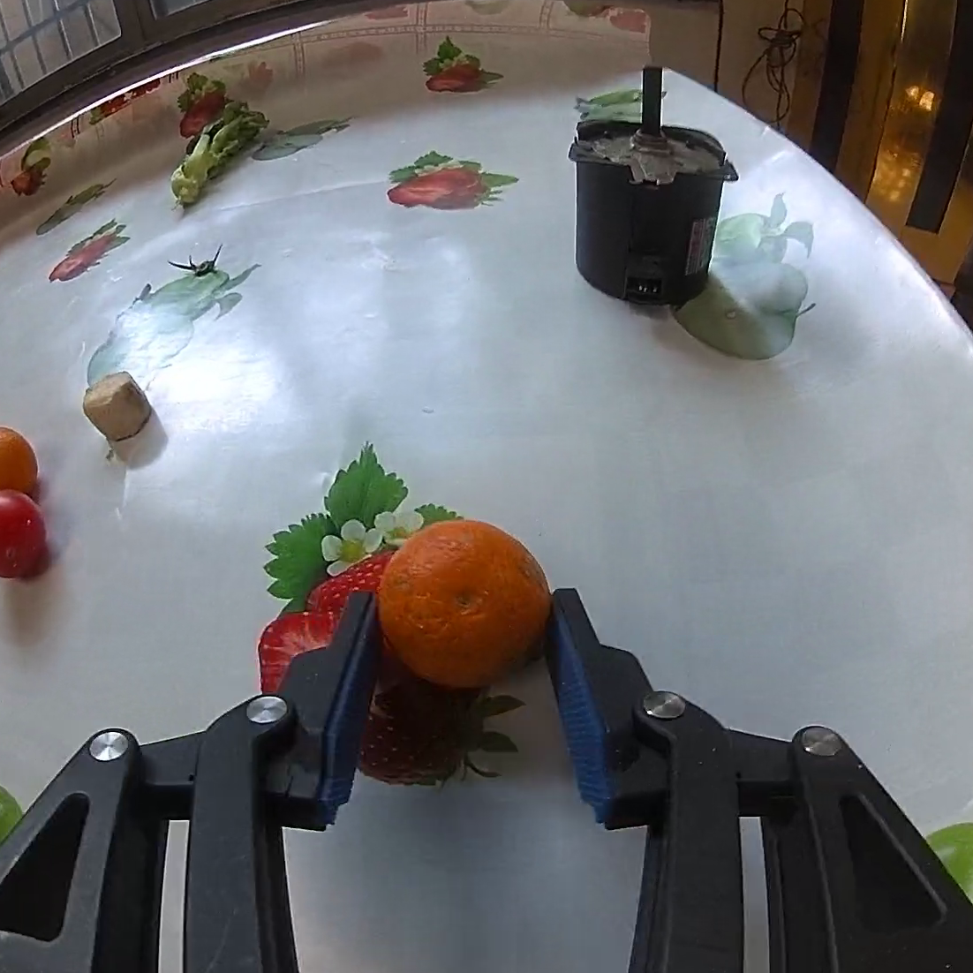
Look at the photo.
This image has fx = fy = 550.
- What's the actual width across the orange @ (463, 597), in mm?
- approx. 36 mm
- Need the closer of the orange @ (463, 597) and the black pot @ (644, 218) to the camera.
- the orange
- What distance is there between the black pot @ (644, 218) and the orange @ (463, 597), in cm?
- approx. 14.7 cm
